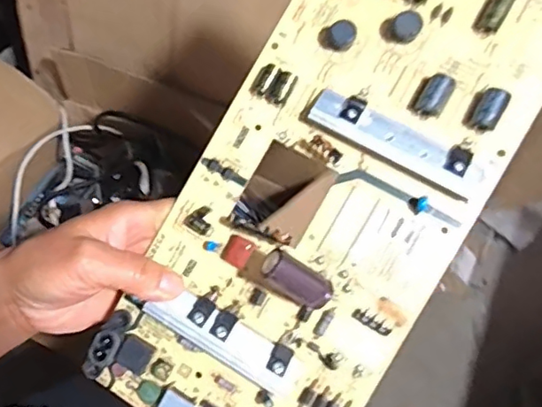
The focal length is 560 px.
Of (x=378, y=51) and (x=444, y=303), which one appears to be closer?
(x=378, y=51)

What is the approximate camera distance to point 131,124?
0.767 metres

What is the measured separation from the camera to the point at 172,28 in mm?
648

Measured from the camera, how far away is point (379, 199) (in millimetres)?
325

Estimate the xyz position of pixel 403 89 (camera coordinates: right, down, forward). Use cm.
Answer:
(7.0, -6.4, 33.0)

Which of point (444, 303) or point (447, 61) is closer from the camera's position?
point (447, 61)

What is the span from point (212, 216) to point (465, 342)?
2.689 ft

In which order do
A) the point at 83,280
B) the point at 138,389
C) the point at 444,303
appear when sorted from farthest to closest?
1. the point at 444,303
2. the point at 138,389
3. the point at 83,280

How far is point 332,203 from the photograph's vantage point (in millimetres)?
326

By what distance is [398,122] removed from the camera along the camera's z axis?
32.7 centimetres

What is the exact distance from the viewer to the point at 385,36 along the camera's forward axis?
332 mm

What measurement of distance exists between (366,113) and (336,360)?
13.5 cm

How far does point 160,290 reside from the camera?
1.009ft

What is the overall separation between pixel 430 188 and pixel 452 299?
0.827m

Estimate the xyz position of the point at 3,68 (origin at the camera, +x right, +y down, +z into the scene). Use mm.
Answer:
(-395, -201, 765)

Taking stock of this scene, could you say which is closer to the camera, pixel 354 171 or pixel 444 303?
pixel 354 171

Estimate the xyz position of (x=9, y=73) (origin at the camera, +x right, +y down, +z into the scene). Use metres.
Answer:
(-0.389, -0.193, 0.768)

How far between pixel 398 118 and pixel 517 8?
85mm

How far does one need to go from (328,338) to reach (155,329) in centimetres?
9.7

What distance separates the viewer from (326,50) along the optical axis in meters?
0.333

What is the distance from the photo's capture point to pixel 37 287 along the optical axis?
0.293m

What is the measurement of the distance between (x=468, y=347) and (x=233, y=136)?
82.3 centimetres

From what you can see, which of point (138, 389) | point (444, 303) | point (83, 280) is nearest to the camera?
point (83, 280)
